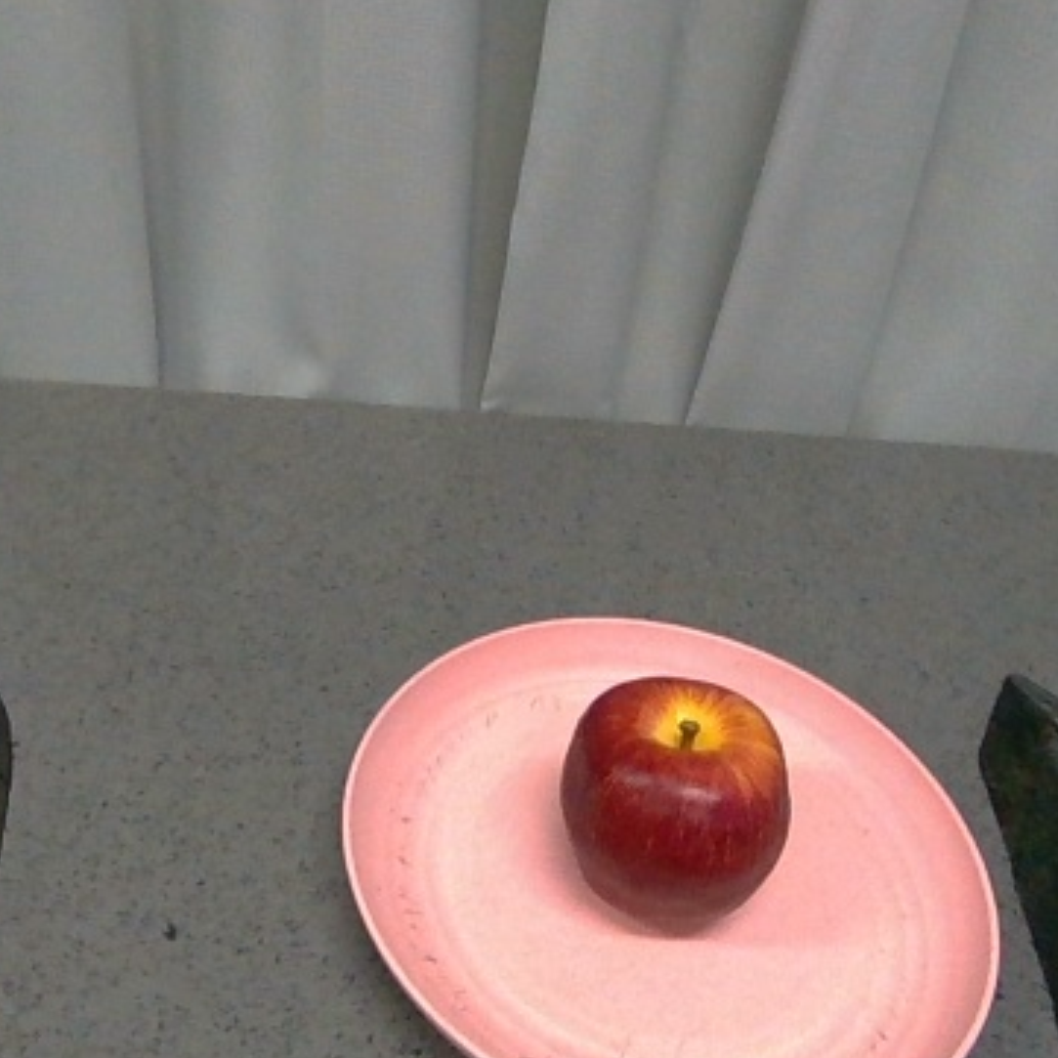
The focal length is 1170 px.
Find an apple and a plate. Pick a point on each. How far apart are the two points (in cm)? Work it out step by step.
Apple: at (675, 775), depth: about 37.7 cm
Plate: at (792, 1027), depth: about 38.0 cm
Difference in the image plane: about 9.3 cm
Depth difference = 38.0 - 37.7 = 0.3 cm
Distance = sqrt(difference in the image plane^2 + depth difference^2) = sqrt(9.3^2 + 0.3^2) = 9.3 cm
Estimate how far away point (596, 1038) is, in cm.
37.4
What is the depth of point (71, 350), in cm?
73.0
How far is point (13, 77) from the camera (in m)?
0.636
